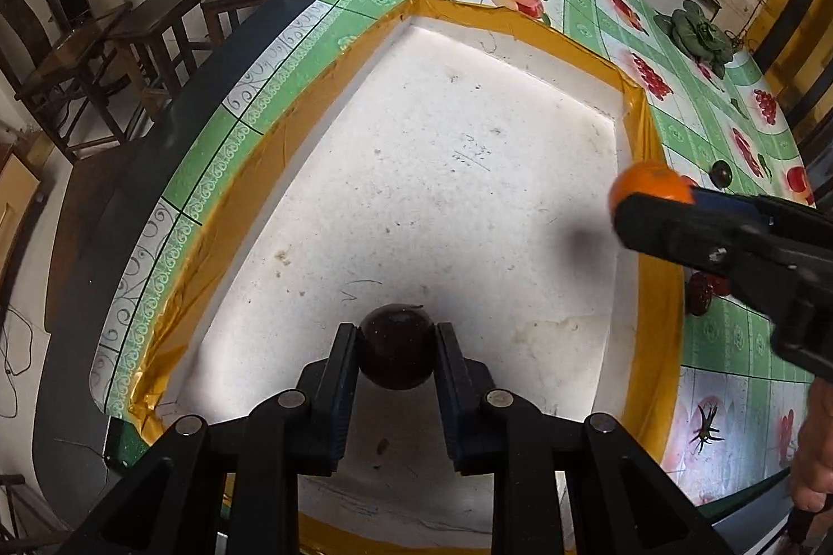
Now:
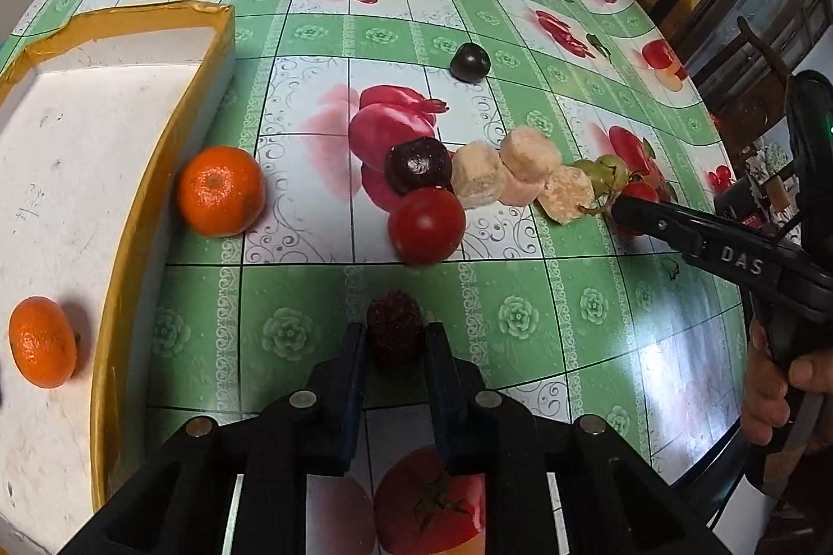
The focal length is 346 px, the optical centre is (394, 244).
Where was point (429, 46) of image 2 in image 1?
[697, 151]
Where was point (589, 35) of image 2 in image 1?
[759, 155]
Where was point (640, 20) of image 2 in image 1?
[789, 145]
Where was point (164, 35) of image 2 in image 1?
[582, 74]
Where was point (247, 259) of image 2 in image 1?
hidden
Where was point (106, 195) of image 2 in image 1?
[563, 185]
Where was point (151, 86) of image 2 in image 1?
[563, 108]
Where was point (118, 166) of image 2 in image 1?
[565, 165]
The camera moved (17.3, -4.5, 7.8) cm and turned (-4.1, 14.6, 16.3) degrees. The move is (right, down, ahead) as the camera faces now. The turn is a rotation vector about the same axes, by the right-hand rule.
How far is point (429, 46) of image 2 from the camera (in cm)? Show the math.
In image 1: (697, 151)
Lens distortion: too large to triangulate
Estimated depth ≈ 21.6 cm
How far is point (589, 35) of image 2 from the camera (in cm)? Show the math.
In image 1: (759, 155)
Lens distortion: too large to triangulate
Estimated depth ≈ 32.3 cm
